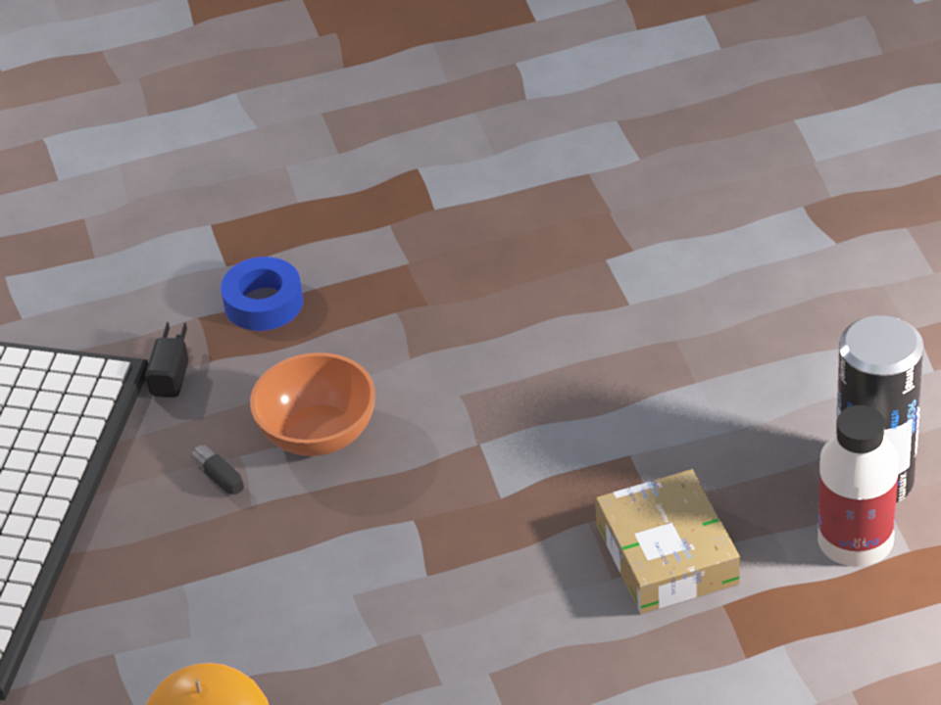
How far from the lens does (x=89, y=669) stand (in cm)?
181.2

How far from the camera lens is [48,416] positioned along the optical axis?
1952 mm

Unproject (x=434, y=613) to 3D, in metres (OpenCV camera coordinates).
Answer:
(-0.023, 0.169, 1.826)

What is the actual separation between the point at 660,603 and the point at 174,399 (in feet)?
1.284

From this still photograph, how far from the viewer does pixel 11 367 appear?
6.525 feet

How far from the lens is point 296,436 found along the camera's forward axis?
6.368ft

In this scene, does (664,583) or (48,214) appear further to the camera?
(48,214)

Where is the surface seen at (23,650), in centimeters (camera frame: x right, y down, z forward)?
(-28.9, 19.3, 181.6)

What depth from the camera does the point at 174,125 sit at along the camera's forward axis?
86.29 inches

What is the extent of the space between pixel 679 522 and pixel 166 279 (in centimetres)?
46.2

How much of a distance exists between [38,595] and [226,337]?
0.886 ft

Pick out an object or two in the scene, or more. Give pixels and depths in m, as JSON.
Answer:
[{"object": "charger", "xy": [168, 364], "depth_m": 1.966}]

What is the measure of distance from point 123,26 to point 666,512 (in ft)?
2.329

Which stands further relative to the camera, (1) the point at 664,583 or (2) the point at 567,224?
(2) the point at 567,224

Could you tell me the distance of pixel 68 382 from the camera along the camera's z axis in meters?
1.977

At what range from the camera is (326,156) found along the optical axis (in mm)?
2154

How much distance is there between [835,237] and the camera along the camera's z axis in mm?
2053
